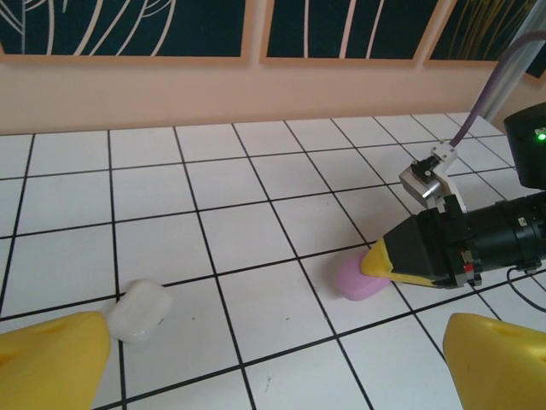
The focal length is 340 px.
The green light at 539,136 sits 252 millimetres from the camera.
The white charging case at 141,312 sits 307 millimetres from the camera.
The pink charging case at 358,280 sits 341 millimetres from the camera.
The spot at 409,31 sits 605 millimetres from the camera.
